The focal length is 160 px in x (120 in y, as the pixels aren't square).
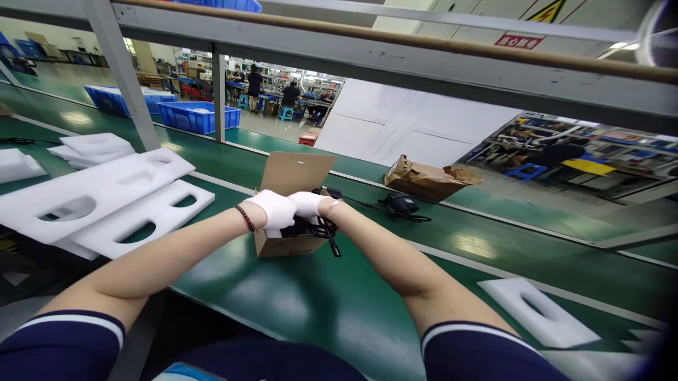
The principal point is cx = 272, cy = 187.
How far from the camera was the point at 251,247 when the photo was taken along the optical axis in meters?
0.522

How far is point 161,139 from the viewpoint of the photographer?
1161mm

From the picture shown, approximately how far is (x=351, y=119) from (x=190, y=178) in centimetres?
168.3

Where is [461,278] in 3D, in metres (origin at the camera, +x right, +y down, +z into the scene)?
(0.557, 0.357, 0.486)

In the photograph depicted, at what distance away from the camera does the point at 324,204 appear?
30.7 centimetres

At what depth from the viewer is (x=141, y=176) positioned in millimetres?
480

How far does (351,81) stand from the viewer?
146.7cm

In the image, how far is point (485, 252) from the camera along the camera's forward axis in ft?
2.024

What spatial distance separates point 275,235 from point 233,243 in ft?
0.704

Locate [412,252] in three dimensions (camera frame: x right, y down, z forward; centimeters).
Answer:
(19.5, 12.0, 23.1)

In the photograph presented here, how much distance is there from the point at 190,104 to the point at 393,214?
161.4cm

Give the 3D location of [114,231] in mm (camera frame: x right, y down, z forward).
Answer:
(-370, 136, 381)

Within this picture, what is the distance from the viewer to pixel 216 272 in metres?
0.486

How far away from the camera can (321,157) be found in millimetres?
363

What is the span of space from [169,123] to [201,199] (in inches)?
38.87

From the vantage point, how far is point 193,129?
1094mm
